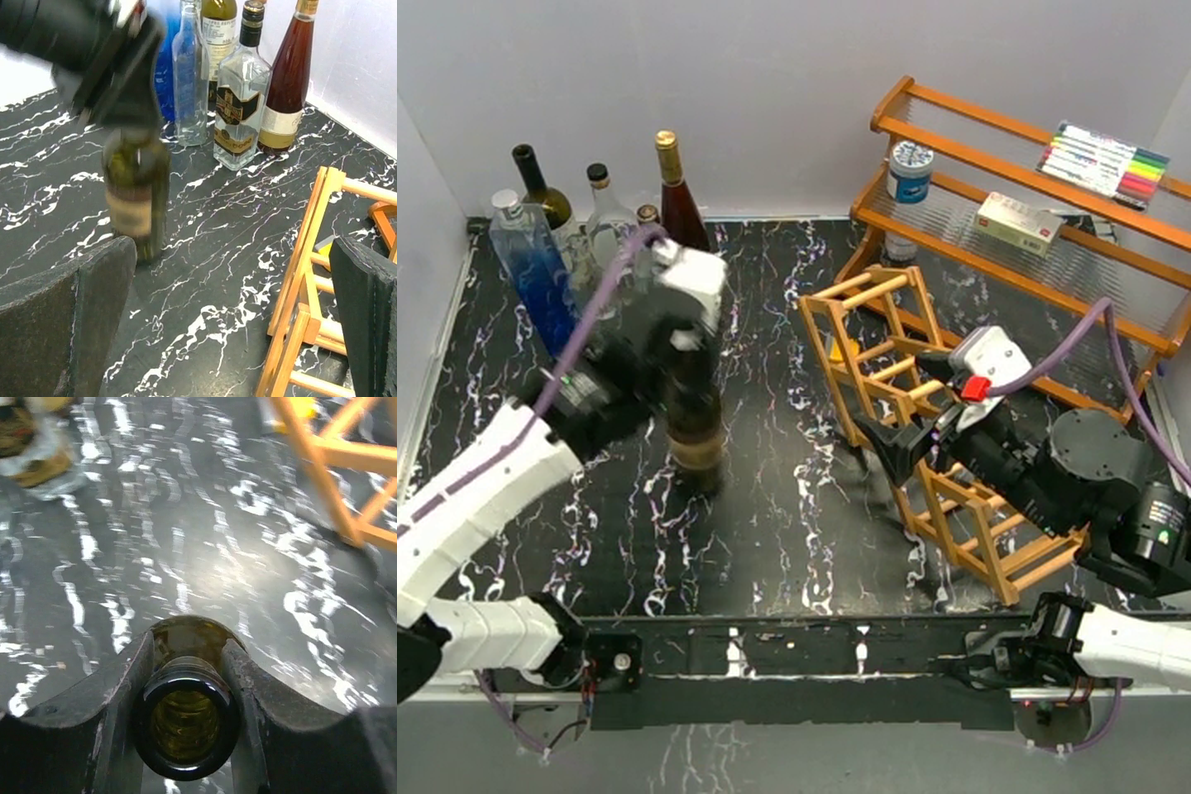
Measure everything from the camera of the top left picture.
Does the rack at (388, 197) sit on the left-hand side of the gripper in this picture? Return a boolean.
false
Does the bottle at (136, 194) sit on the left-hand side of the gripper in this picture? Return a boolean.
true
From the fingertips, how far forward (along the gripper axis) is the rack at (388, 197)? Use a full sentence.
Ignoring sideways offset, the rack at (388, 197) is ahead of the fingertips along the tool axis by 143 mm.
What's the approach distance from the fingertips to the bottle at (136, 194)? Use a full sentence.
Moving straight along its axis, the tool tip reaches the level of the bottle at (136, 194) after 170 mm.
